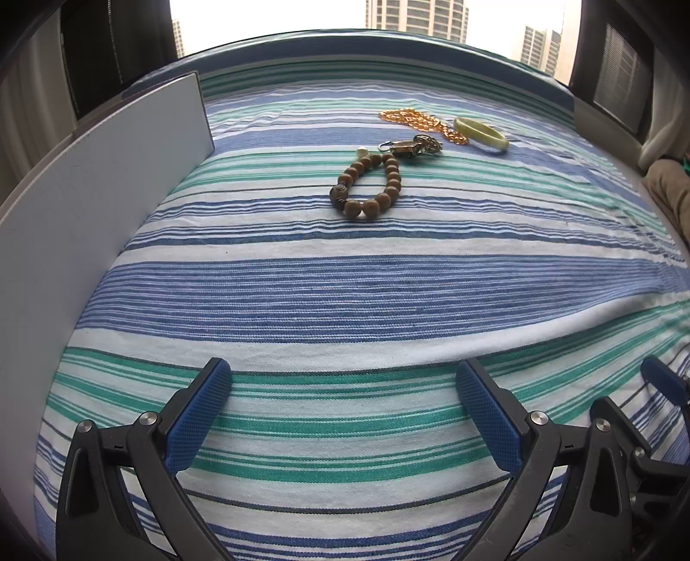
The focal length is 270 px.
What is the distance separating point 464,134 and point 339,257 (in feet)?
0.788

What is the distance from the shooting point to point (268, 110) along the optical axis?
1.039 feet

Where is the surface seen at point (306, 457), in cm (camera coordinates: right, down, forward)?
(-1.4, 6.7, 8.8)

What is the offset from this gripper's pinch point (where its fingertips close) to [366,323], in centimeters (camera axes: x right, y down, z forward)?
(1.2, -1.7, -0.6)

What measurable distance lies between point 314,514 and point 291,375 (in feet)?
0.201

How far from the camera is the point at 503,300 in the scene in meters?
0.128

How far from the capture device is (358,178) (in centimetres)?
19.5

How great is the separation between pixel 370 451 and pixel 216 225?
164 mm

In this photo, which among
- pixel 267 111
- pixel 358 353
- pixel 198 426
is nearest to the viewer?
pixel 198 426

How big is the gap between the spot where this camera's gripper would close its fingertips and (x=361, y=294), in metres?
0.032

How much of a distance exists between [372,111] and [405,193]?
0.677 ft

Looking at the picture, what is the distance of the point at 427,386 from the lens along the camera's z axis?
104 millimetres

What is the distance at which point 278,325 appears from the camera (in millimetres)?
123

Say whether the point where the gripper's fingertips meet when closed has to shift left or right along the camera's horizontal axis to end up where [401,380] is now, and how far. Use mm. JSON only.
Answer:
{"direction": "right", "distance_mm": 25}

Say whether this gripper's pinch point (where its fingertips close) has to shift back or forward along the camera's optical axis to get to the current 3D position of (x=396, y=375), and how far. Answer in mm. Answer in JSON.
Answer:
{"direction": "back", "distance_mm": 23}

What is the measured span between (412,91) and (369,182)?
0.359 m

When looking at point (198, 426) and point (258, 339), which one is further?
point (258, 339)

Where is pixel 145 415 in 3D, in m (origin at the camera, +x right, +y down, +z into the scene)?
(-0.064, 0.042, 0.062)

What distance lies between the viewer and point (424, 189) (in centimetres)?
18.9

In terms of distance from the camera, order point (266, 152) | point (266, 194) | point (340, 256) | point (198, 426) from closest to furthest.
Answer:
point (198, 426), point (340, 256), point (266, 194), point (266, 152)

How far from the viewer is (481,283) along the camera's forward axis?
0.136 m

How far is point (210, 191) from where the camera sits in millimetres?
189

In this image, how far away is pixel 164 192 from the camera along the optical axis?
0.190 meters

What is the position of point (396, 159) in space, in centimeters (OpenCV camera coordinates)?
(4.8, -11.3, 21.6)

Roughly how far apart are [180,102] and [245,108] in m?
0.210

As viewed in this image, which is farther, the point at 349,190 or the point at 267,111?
the point at 267,111

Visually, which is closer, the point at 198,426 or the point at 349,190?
the point at 198,426
